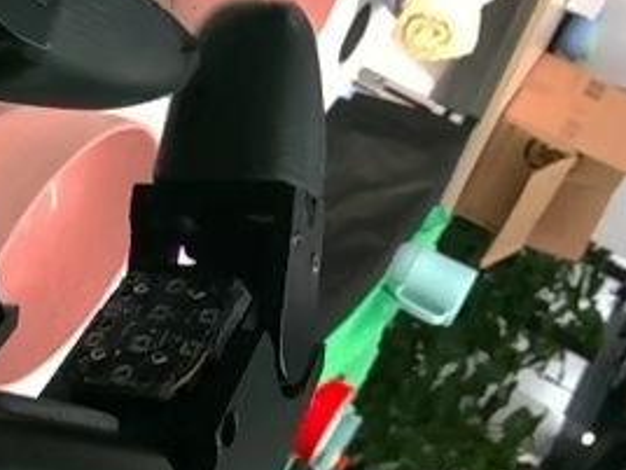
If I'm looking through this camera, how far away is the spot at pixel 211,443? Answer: Somewhere near 112 mm.
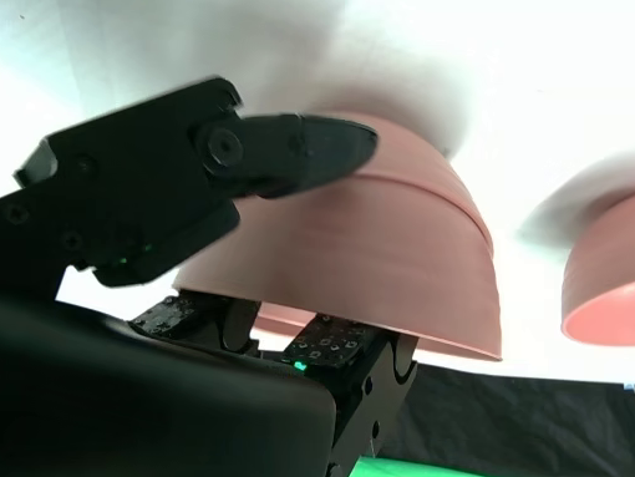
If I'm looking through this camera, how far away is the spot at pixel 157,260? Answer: Somewhere near 86 mm.
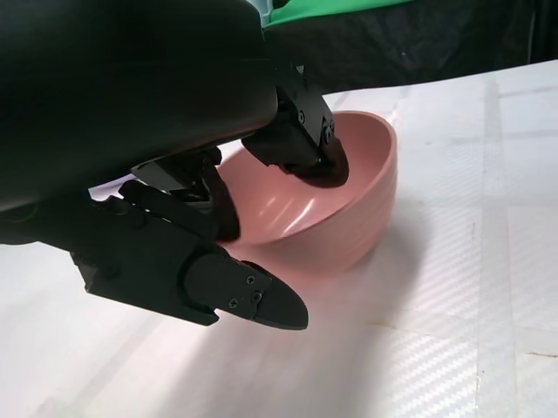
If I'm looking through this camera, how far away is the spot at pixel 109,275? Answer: Somewhere near 82 mm.
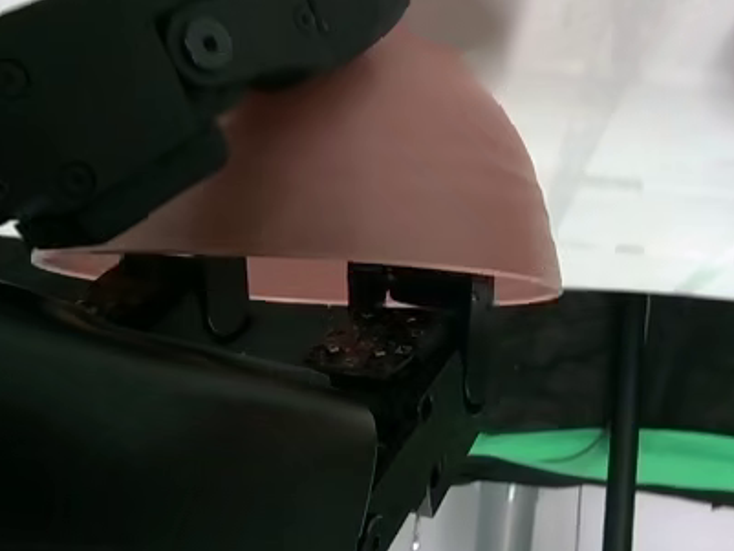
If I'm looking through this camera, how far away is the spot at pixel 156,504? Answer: Somewhere near 67 mm.
